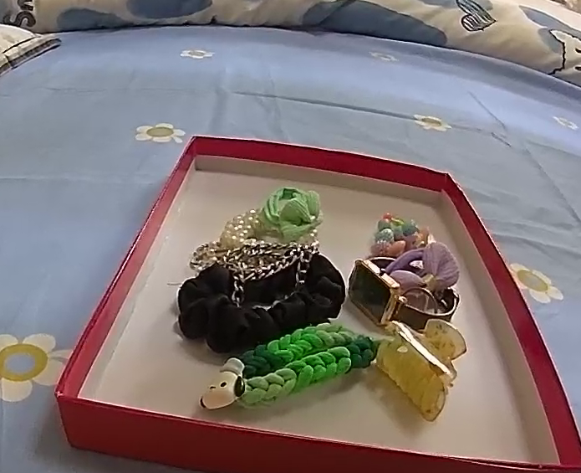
Give me the direct distance from the spot at column 473, row 182 to the spot at column 194, row 107. Report lengths in centimeters.
I'd say 28.8 cm.

What is the depth value of the spot at column 30, row 411? Report lengths in centimeters.
That's 18.2 cm.

Which is further into the scene, the spot at column 194, row 107 or the spot at column 305, row 316?
Farther: the spot at column 194, row 107

The spot at column 382, row 136 nearer to the lens than the spot at column 379, row 187? Write 1 for yes and 0 for no.
0

The spot at column 473, row 182 closer than 100 cm to the lens? Write 1 for yes and 0 for no.
1

Quick one: depth of the spot at column 414, row 202? Report lengths in centimeters.
Its depth is about 41.6 cm.

